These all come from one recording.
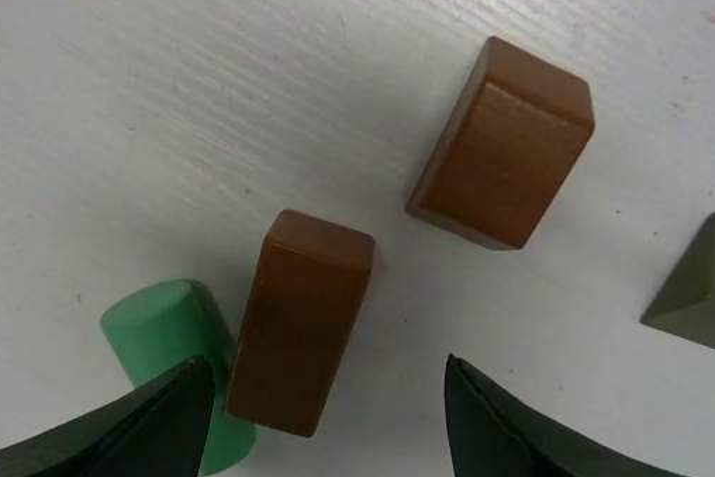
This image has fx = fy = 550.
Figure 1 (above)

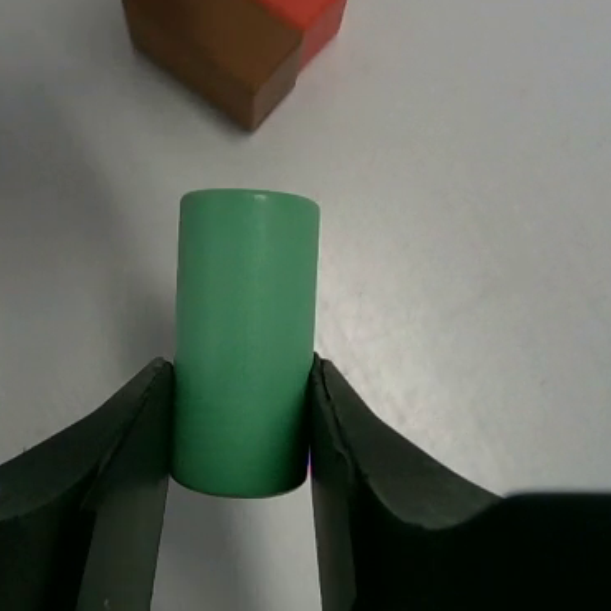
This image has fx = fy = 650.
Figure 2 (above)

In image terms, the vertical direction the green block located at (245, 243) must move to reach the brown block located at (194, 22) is up.
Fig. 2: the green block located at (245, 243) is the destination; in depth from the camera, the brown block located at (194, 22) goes closer
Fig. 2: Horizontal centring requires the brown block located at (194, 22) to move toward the right.
